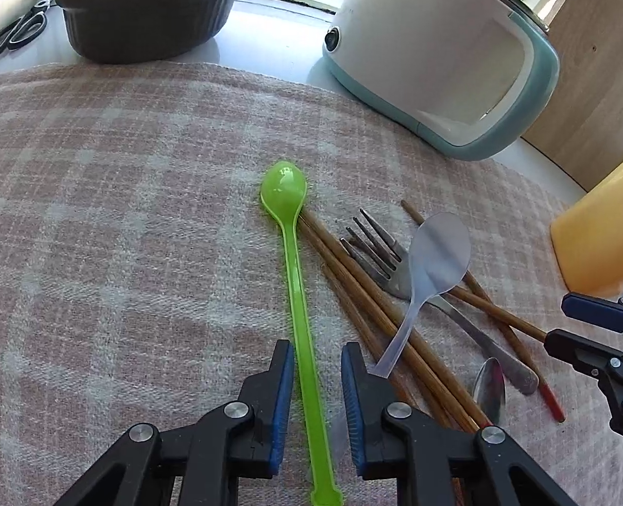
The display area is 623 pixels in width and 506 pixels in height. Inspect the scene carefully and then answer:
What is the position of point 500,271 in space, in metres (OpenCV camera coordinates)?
(0.142, 0.012, 0.203)

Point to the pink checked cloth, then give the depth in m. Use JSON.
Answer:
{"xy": [87, 215], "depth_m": 0.124}

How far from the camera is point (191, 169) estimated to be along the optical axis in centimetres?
15.5

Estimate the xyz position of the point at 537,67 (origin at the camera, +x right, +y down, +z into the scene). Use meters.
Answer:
(0.142, -0.121, 0.131)

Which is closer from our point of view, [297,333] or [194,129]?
[297,333]

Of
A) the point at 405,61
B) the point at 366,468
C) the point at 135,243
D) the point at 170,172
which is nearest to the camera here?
the point at 366,468

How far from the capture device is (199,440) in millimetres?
62

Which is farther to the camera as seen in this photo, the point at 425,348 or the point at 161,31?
the point at 161,31

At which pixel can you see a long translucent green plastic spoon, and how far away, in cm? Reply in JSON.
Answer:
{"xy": [296, 276], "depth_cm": 14.3}

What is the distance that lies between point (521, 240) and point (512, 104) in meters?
0.128

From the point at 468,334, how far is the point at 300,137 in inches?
6.36

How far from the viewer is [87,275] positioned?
0.113 metres

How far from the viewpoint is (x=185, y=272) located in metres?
0.130

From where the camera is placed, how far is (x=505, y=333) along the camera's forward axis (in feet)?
0.579

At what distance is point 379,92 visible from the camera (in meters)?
0.217

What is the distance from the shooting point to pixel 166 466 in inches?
2.32

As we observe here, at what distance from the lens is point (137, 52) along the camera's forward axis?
0.171 meters

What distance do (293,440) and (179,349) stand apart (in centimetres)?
6.0

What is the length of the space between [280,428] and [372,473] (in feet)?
0.089
